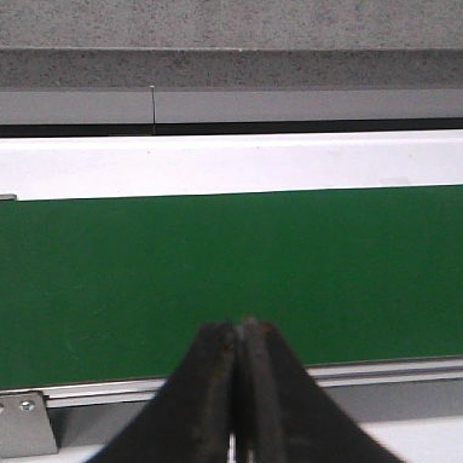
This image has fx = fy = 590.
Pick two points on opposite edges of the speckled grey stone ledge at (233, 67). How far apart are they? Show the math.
Physical size ≈ 3.7 cm
Endpoints: (233, 51), (233, 89)
Size in pixels = 89 − 51 = 38 px
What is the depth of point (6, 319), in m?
0.345
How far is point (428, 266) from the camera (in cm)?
39.3
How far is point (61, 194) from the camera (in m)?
0.525
